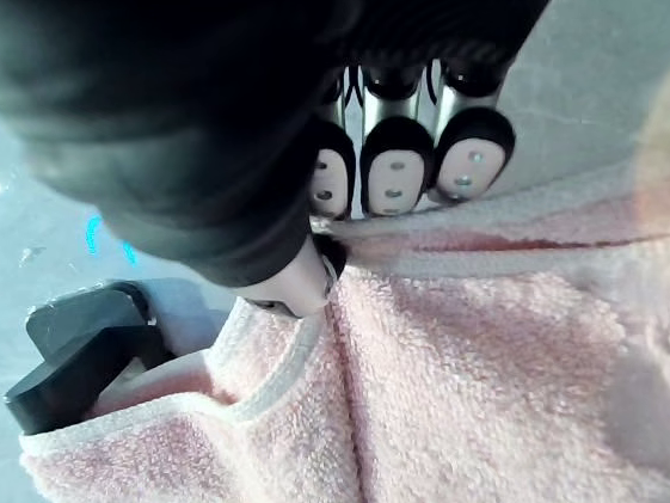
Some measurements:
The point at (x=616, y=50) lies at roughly 0.162 metres from the camera.
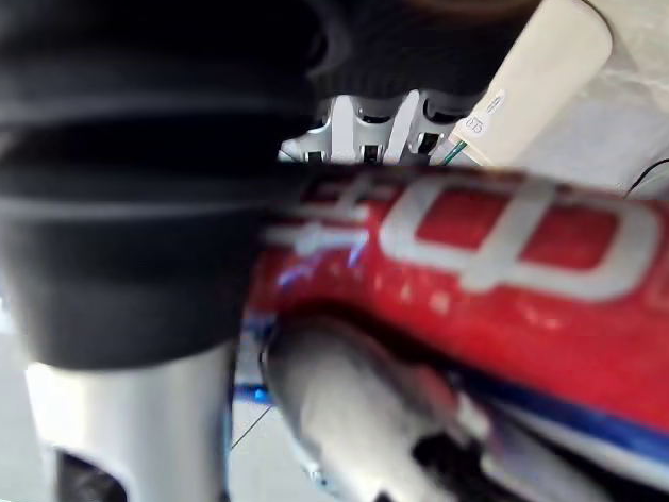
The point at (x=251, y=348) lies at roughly 0.081 metres from the camera.
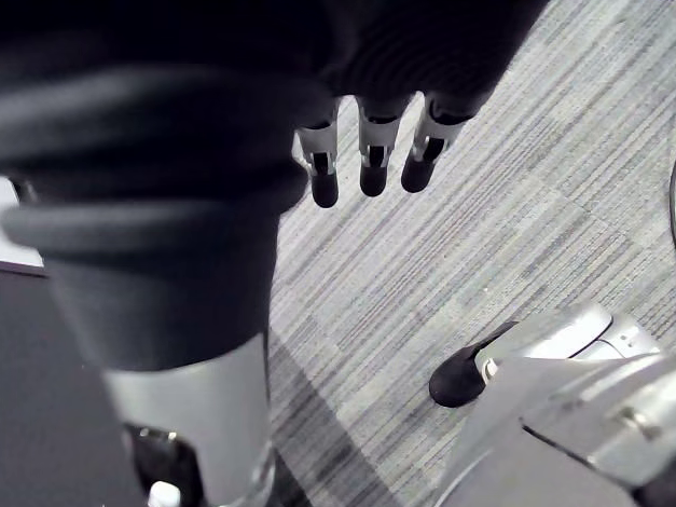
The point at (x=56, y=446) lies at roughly 0.279 metres from the camera.
